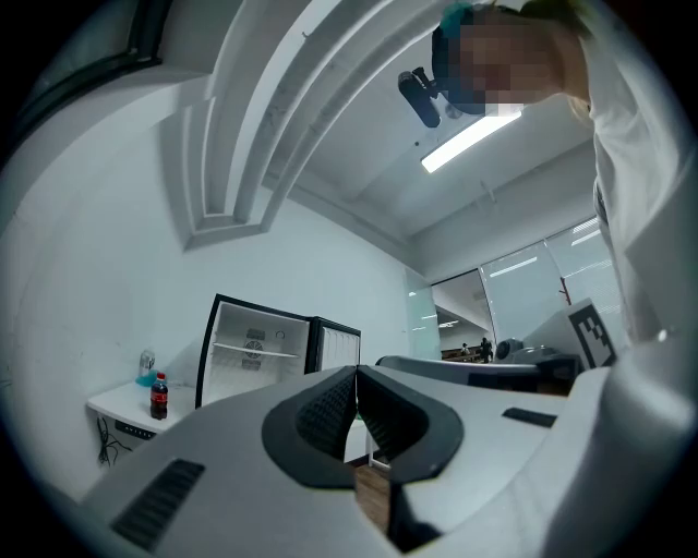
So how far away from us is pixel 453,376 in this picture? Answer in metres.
About 0.079 metres from the camera.

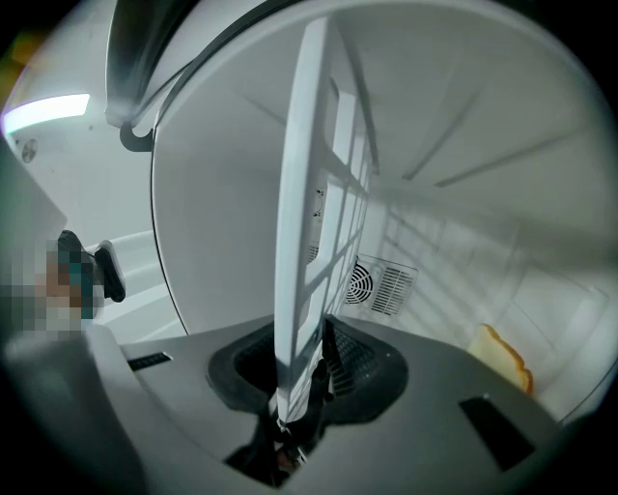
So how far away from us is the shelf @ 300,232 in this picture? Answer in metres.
About 0.045 metres from the camera.

